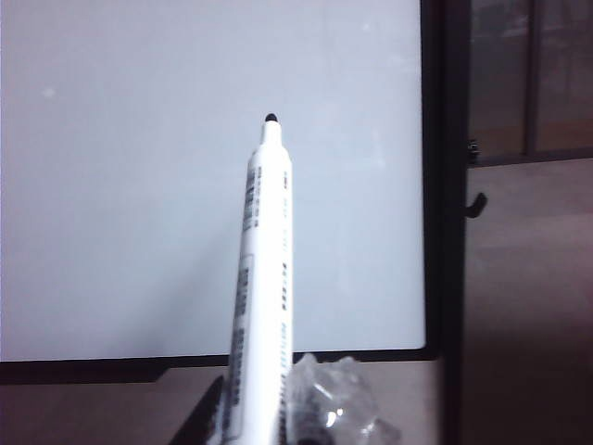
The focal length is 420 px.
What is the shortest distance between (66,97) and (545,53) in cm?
290.1

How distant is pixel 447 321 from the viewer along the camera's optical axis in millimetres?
454

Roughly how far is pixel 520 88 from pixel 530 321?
174.1cm

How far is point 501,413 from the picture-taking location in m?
1.197

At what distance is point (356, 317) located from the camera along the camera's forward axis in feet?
1.554

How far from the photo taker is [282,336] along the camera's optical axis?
10.0 centimetres

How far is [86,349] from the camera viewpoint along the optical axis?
53.6 cm

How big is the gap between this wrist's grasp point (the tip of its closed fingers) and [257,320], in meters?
0.014

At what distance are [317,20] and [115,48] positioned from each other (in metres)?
0.182

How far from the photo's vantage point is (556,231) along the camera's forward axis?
81.53 inches

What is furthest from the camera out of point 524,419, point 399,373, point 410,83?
point 524,419

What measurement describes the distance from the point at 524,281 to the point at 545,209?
2.466ft

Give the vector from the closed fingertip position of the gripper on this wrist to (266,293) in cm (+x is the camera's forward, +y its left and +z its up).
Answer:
(0.8, 0.0, 1.9)

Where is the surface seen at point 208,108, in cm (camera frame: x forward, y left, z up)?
(39.4, 8.7, 10.5)

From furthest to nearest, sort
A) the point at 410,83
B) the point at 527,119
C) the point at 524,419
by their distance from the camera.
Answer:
the point at 527,119, the point at 524,419, the point at 410,83

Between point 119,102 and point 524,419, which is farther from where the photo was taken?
point 524,419

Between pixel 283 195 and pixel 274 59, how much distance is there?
27.8 centimetres

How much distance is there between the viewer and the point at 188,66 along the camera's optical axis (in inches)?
14.97

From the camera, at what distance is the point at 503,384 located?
128.9cm

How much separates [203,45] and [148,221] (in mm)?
189

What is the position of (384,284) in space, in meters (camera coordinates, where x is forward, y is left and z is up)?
(0.453, -0.088, -0.068)

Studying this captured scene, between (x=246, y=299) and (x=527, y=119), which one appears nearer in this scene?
(x=246, y=299)

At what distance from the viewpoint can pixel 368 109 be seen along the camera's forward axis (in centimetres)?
38.1

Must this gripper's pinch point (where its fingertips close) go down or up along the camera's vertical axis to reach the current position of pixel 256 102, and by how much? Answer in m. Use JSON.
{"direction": "up", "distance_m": 0.146}

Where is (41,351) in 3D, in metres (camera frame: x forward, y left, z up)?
(0.547, 0.337, -0.169)

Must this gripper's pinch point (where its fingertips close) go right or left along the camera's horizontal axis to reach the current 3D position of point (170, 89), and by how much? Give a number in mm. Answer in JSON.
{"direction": "left", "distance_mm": 113}

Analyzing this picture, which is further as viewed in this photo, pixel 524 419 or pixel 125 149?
pixel 524 419
